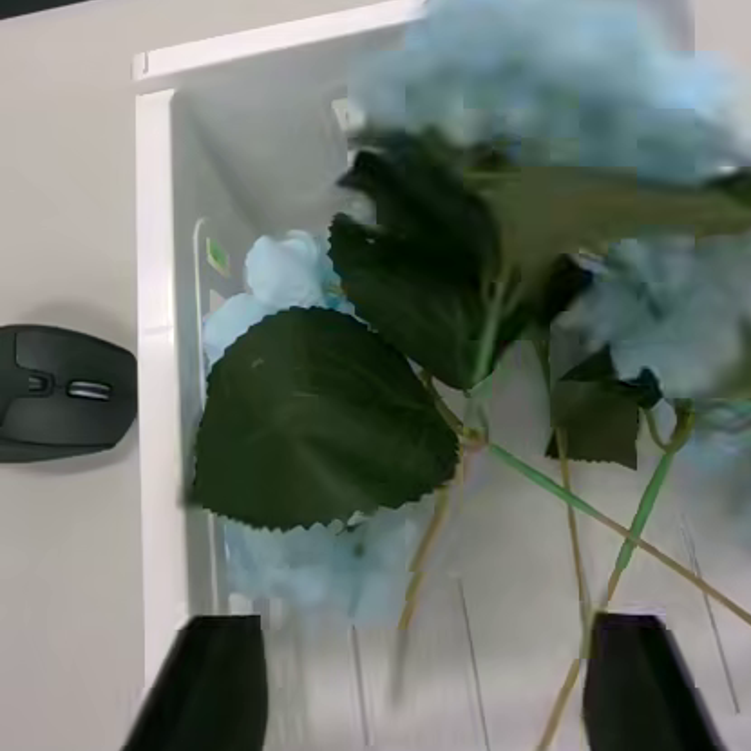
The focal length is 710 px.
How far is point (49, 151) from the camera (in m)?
0.446
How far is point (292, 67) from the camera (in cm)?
31.5
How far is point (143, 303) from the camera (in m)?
0.277
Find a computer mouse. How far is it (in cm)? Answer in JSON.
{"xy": [66, 391], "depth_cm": 35.8}
